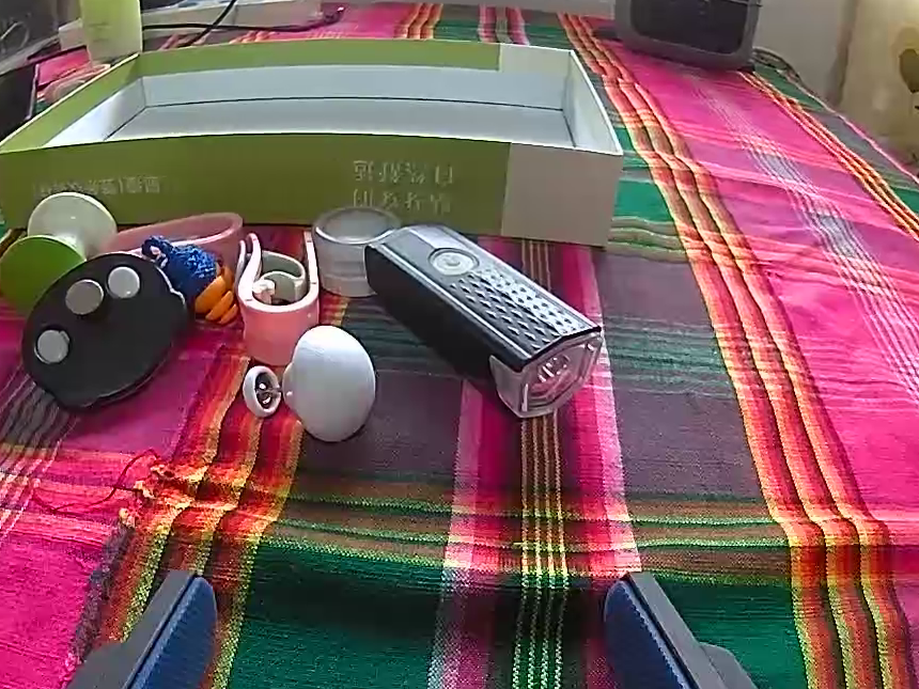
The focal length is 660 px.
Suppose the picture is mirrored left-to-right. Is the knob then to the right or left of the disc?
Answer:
left
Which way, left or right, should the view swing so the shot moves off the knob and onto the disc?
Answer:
left
